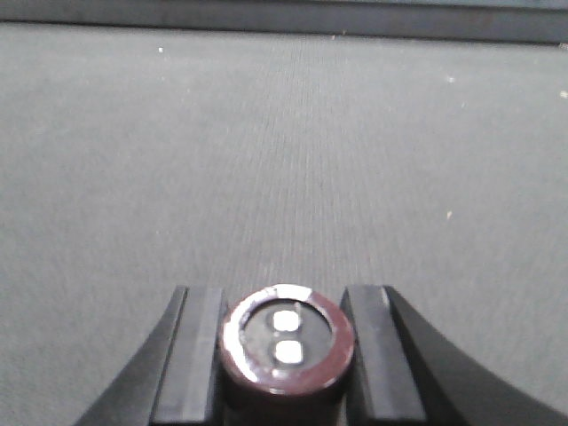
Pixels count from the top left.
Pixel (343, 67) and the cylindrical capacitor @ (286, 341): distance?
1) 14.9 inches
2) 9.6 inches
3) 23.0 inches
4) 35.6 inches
1) 14.9 inches
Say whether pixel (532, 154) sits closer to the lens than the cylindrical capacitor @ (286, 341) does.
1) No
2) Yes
1) No
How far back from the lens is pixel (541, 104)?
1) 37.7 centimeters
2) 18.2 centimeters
1) 37.7 centimeters
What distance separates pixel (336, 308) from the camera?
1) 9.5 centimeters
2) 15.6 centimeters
1) 9.5 centimeters
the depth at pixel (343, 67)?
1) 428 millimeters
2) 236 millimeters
1) 428 millimeters
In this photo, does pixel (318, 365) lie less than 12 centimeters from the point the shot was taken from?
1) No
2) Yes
2) Yes
